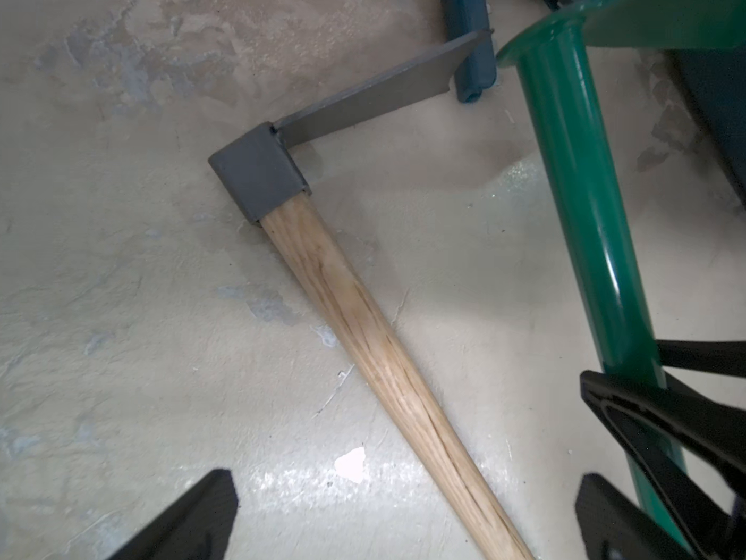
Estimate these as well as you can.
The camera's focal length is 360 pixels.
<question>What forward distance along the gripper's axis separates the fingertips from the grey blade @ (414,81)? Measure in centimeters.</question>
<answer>12.7cm</answer>
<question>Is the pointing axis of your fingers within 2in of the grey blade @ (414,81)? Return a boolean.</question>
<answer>false</answer>
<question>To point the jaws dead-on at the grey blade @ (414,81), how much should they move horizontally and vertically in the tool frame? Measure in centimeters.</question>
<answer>0.1cm right and 9.4cm up</answer>
